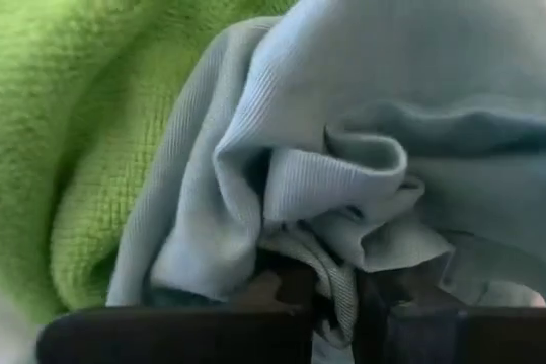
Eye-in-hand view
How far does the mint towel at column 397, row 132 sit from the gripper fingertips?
Distance is 4.2 cm.
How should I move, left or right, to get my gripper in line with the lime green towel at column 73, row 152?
The answer is left.
